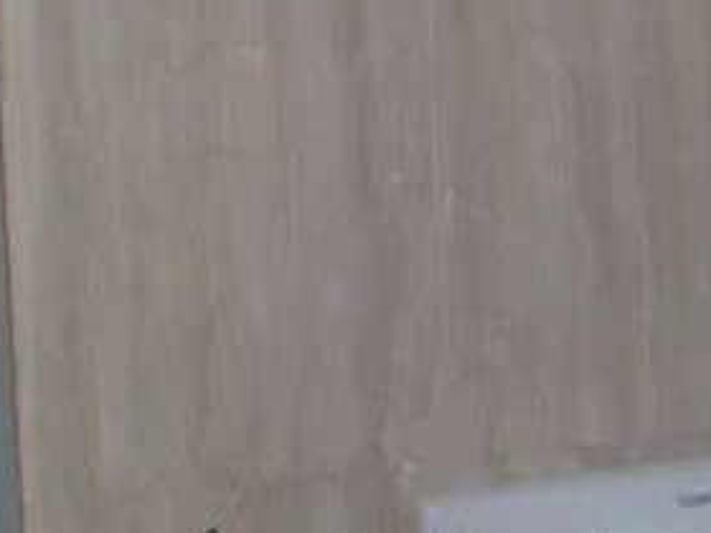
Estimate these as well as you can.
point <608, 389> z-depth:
35.1 inches
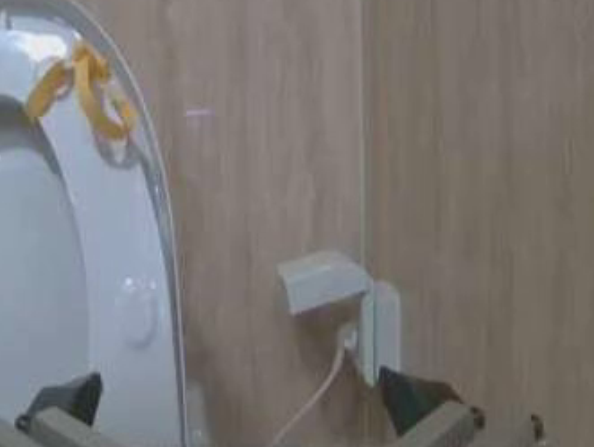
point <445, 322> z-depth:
26.7 inches
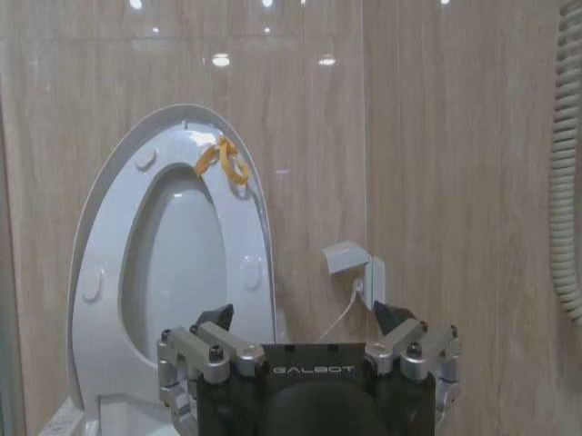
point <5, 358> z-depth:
34.0 inches
